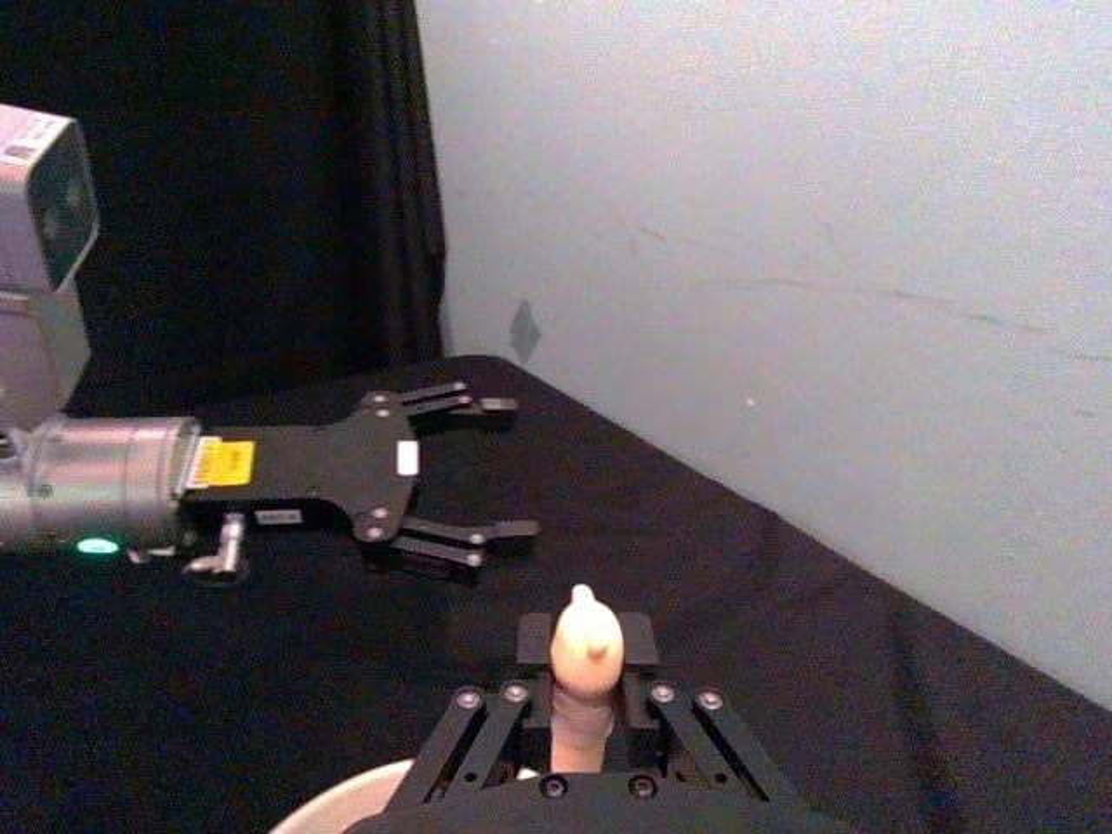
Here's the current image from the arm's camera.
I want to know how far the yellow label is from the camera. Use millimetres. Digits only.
295

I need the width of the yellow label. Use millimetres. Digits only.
24

